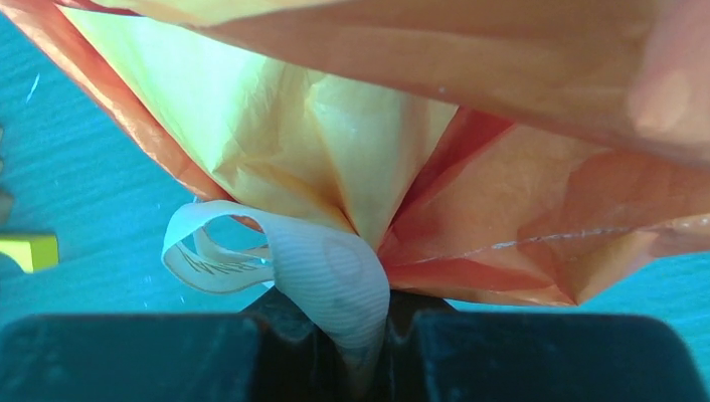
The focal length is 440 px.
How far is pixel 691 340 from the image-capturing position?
0.287 meters

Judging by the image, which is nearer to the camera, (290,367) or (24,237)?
(290,367)

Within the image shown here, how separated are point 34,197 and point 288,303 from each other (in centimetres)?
39.2

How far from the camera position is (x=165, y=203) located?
1.156 ft

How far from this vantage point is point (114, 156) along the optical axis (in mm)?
356

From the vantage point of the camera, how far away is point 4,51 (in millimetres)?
365

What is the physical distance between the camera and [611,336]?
0.034 metres

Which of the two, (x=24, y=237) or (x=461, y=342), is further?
(x=24, y=237)

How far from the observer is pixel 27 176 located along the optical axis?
37.5 cm

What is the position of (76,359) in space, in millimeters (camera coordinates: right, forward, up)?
(-21, 33, -12)

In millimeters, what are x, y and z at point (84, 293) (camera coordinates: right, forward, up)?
(-232, 378, -80)

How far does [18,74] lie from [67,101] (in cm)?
5.1

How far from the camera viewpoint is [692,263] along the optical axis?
0.281 metres

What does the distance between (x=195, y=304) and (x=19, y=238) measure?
157mm

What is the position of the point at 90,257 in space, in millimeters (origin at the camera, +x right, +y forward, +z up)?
(-225, 373, -48)

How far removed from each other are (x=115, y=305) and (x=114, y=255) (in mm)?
43

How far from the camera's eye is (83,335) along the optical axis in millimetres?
35

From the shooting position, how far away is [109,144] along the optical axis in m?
0.356

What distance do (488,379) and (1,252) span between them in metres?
0.482

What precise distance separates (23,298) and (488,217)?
44.0cm
